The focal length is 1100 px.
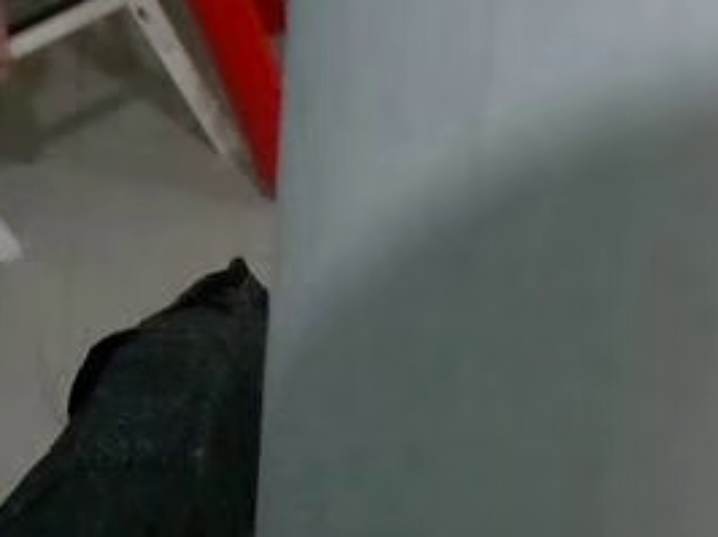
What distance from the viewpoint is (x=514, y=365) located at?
0.167ft

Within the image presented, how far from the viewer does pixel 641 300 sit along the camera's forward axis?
48 millimetres

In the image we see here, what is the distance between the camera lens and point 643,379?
50 millimetres

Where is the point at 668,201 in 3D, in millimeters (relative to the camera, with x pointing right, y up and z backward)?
(13, 3, -47)

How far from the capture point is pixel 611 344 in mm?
49

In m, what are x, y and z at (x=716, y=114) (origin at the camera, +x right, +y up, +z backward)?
(0.015, 0.006, -0.045)

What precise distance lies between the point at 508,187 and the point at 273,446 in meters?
0.020

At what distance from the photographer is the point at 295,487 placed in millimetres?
58

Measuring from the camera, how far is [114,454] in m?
0.073

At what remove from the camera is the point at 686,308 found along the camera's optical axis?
0.158ft

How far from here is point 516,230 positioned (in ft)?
0.160

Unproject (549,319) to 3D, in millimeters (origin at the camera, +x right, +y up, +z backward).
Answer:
(9, -2, -50)

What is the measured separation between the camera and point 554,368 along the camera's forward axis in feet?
0.165
